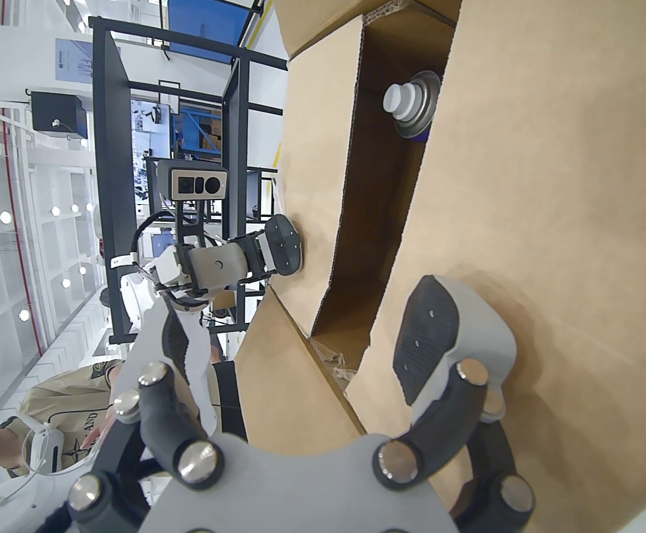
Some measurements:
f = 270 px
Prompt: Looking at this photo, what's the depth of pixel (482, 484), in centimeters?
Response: Around 6.6 centimeters.

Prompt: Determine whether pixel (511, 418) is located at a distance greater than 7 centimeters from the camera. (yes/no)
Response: Yes.

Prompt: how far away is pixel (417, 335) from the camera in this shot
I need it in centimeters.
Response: Around 9.5 centimeters.

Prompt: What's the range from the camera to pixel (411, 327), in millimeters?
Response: Around 99 millimeters.

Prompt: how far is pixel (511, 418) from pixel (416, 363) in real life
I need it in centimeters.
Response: Around 4.1 centimeters.

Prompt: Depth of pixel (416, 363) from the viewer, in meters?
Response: Around 0.091 meters.

